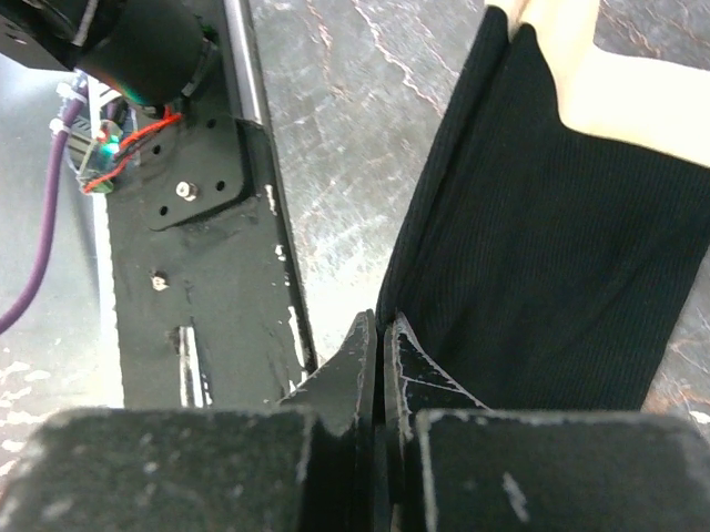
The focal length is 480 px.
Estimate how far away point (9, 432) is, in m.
0.292
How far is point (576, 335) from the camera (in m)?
0.175
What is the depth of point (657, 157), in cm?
17.3
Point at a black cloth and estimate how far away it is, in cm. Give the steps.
Position in the image: (560, 222)
Edges: (422, 175), (687, 294)
Apparent span = sqrt((687 - 422)^2 + (294 - 175)^2) = 290 px
Physical span ≈ 10.6 cm
Depth = focal length * physical span / apparent span = 480 * 10.6 / 290 = 17.5 cm
